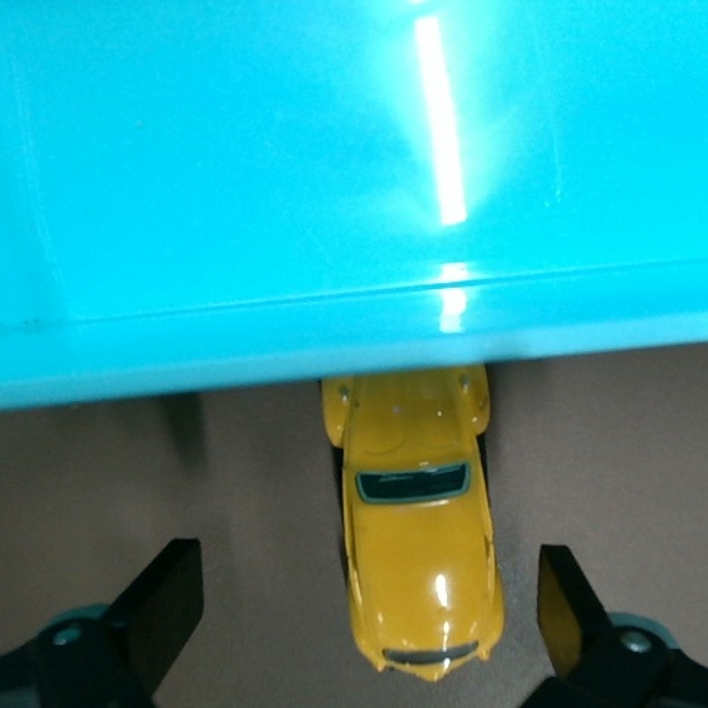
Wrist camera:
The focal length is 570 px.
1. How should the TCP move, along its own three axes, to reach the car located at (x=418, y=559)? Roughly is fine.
right 13 millimetres, then up 10 millimetres, then back 12 millimetres
